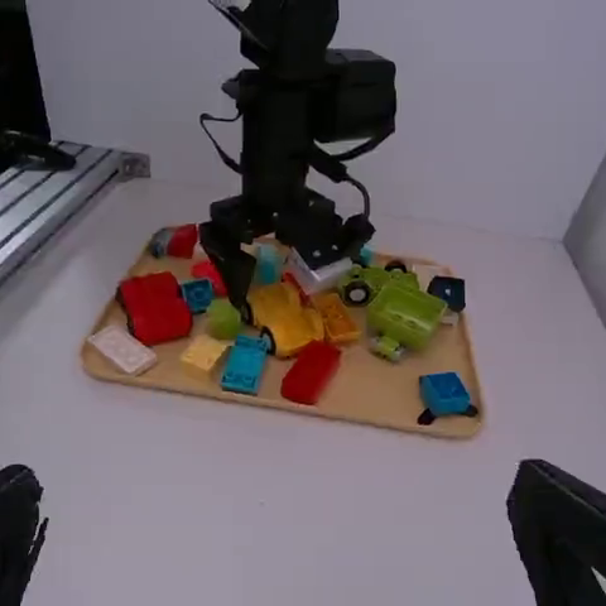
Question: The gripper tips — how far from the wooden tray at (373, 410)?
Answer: Approx. 14.5 in

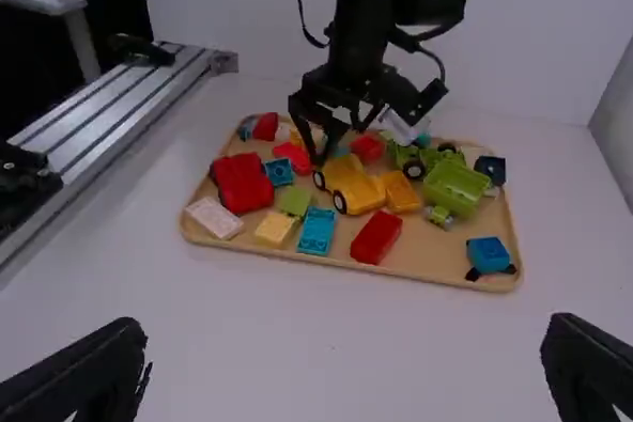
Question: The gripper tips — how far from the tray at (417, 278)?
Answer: Approx. 13.9 in

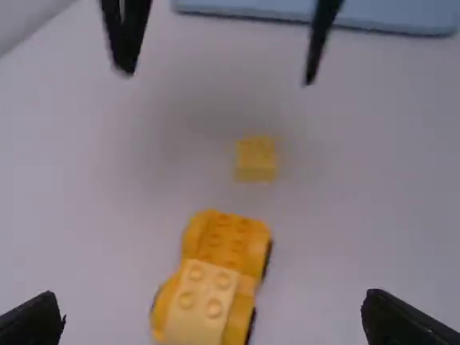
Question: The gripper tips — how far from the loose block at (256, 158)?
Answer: Approx. 7.1 in

